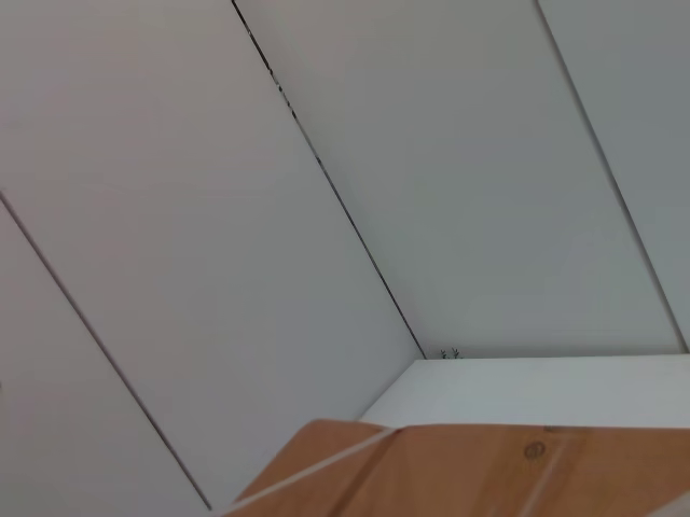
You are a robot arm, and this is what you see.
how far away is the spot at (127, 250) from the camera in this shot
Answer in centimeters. About 84.7 centimeters
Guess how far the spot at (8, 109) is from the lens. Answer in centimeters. About 77.4 centimeters
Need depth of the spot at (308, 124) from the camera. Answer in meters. About 1.014 meters
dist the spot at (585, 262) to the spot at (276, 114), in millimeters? About 507 millimeters
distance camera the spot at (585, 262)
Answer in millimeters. About 784 millimeters
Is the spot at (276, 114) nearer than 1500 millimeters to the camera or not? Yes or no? Yes
